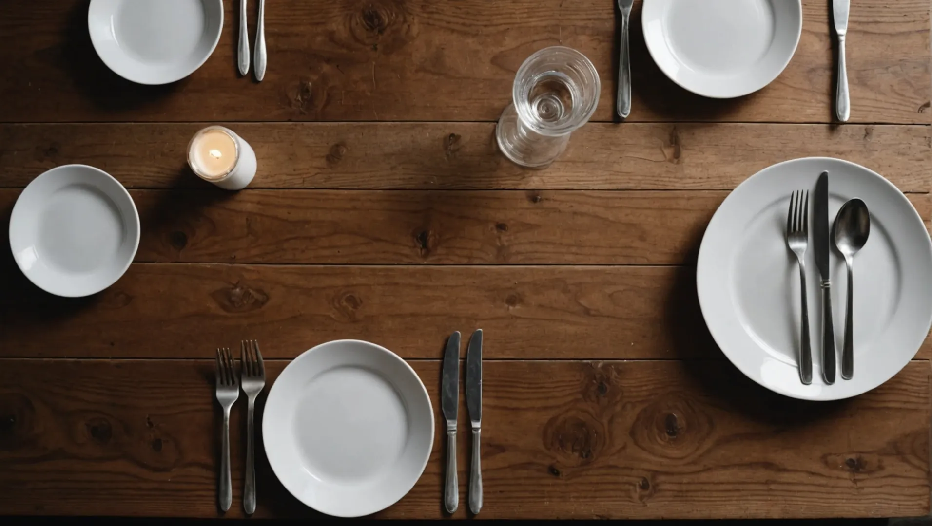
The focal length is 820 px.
Q: Does the white plate near [348, 427] have a width larger than 400 mm? Reply YES or NO.
A: NO
Q: Which has the bigger maximum extent, the spoon or the butter knife near [824, 270]?
A: the butter knife
Q: Actual length of the fork near [800, 252], please. In millimeters, please.
A: about 210 mm
